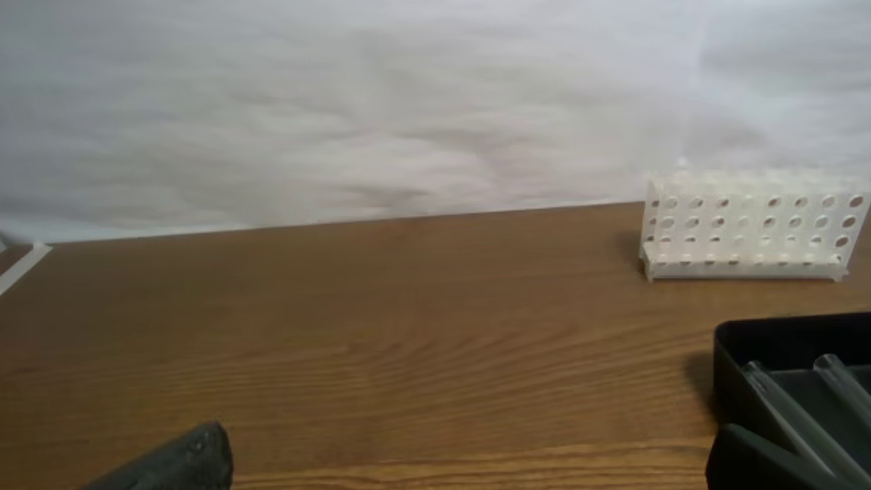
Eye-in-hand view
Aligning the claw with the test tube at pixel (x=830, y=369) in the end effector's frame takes 243 mm to the right and 138 mm down.
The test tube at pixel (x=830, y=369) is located 355 mm from the end effector's fingertips.
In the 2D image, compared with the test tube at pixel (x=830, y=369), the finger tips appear lower.
